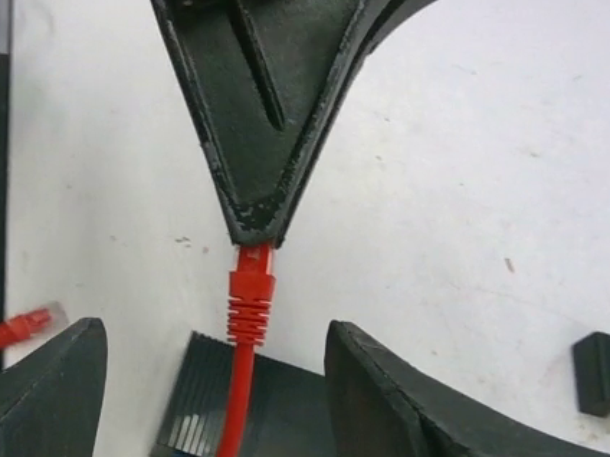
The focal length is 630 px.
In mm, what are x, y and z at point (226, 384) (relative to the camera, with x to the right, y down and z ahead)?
(-42, 83, 326)

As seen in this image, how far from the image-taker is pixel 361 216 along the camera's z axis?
45.5 centimetres

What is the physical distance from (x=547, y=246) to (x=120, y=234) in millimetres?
318

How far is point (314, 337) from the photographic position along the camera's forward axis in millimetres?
389

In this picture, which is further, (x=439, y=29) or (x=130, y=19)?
(x=439, y=29)

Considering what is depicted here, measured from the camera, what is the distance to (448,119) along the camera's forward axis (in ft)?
1.778

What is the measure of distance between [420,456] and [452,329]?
1.174 feet

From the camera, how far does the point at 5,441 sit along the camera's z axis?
0.241 feet

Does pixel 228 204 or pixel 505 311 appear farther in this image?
pixel 505 311

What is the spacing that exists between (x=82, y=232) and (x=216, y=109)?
0.228m

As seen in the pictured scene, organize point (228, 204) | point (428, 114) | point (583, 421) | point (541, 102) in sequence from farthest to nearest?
point (541, 102), point (428, 114), point (583, 421), point (228, 204)

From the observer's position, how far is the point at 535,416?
408mm

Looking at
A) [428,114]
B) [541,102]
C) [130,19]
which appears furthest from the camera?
[541,102]

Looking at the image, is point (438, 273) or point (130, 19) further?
point (130, 19)

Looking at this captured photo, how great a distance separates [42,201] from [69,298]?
7.1cm

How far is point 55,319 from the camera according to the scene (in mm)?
342

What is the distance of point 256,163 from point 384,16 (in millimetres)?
65

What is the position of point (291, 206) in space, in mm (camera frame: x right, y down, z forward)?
(-5, -6, 186)

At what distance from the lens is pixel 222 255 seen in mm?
401

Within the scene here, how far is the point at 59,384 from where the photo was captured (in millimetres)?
99

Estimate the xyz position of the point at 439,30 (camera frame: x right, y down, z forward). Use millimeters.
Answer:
(123, -183, 609)

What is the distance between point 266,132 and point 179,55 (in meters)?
0.034

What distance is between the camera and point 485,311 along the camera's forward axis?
0.442m
